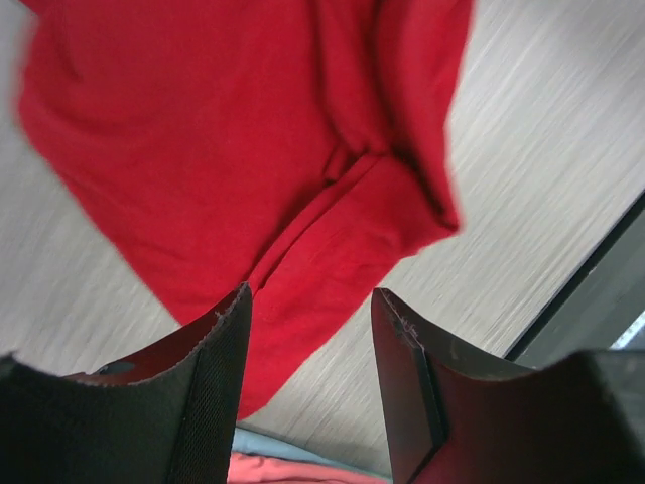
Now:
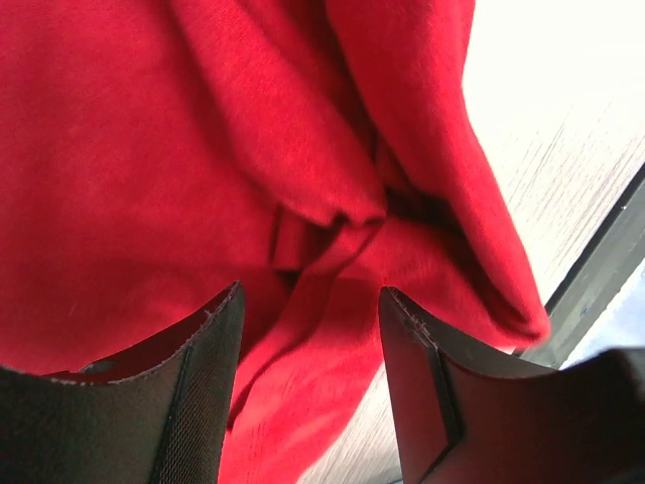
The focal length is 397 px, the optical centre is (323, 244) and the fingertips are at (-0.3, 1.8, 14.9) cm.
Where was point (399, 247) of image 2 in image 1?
[392, 170]
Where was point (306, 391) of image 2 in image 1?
[314, 289]
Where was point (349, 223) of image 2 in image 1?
[368, 153]
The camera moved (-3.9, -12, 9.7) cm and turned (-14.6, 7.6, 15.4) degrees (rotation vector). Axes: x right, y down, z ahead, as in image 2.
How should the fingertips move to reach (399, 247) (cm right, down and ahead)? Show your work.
Match in image 1: (392, 170)
Lens distortion: small
Without the rotation = (392, 170) rotated by (14.6, -7.6, -15.4) degrees = (305, 50)
Parallax in y = 50 − 247 = -197 px
Pixels from centre = 50 − 244 = -194 px
Depth = (focal length × move down − pixels from centre × move ahead) ÷ parallax = (397 × (-12) − (-194) × 9.7) ÷ (-197) = (-4764 − (-1881.8)) ÷ (-197) = -2882.2 ÷ (-197) = 14.6 cm
Right of the camera = (x − centre x) × depth ÷ focal length = (399 − 323) × 14.6 ÷ 397 = 2.8 cm
Down from the camera = (y − centre y) × depth ÷ focal length = (247 − 244) × 14.6 ÷ 397 = 0.1 cm
From the fingertips = (right, down, depth) − fingertips = (2.8, 0.1, 14.6) − (-0.3, 1.8, 14.9) = (3.1, -1.7, -0.3) cm
Is that point where the fingertips would close? maybe
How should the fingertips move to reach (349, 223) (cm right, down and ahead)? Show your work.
Match in image 1: (368, 153)
Lens distortion: small
Without the rotation = (368, 153) rotated by (14.6, -7.6, -15.4) degrees = (275, 36)
Parallax in y = 36 − 223 = -187 px
Pixels from centre = 36 − 244 = -208 px
Depth = (focal length × move down − pixels from centre × move ahead) ÷ parallax = (397 × (-12) − (-208) × 9.7) ÷ (-187) = (-4764 − (-2017.6)) ÷ (-187) = -2746.4 ÷ (-187) = 14.7 cm
Right of the camera = (x − centre x) × depth ÷ focal length = (349 − 323) × 14.7 ÷ 397 = 1.0 cm
Down from the camera = (y − centre y) × depth ÷ focal length = (223 − 244) × 14.7 ÷ 397 = -0.8 cm
From the fingertips = (right, down, depth) − fingertips = (1.0, -0.8, 14.7) − (-0.3, 1.8, 14.9) = (1.3, -2.6, -0.2) cm
Is that point where the fingertips would close? no
